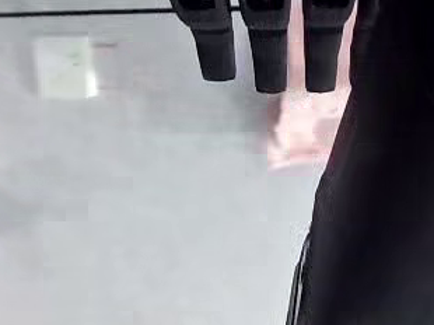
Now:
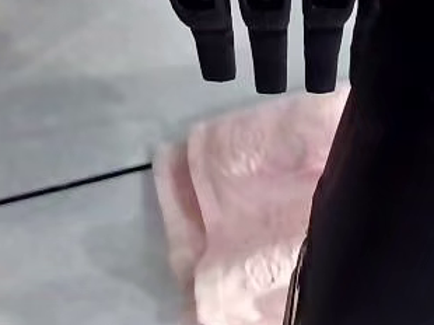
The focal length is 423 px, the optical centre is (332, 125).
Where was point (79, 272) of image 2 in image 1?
[189, 80]
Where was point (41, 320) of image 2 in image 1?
[159, 106]
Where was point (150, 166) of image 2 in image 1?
hidden
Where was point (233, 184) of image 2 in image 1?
hidden
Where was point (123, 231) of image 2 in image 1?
hidden
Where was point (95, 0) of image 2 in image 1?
out of view
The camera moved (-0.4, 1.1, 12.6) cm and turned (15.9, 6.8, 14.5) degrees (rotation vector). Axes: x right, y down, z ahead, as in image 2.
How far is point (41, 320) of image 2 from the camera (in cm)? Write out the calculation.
Same point in image 1: (159, 106)
Lens distortion: small
With the camera's turn undone = (159, 106) rotated by (-15.9, -6.8, -14.5) degrees = (105, 283)
Shift in x = 105 - 41 = 64 px
Pixels from centre = 105 - 332 = -227 px
Depth = (focal length × move right - pixels from centre × move ahead) / shift = (423 × (-0.4) - (-227) × 12.6) / 64 = (-169.2 - (-2860.2)) / 64 = 2691 / 64 = 42.0 cm
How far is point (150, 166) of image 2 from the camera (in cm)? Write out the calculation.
Same point in image 1: hidden, so can't triangulate
Estimated depth ≈ 43.0 cm
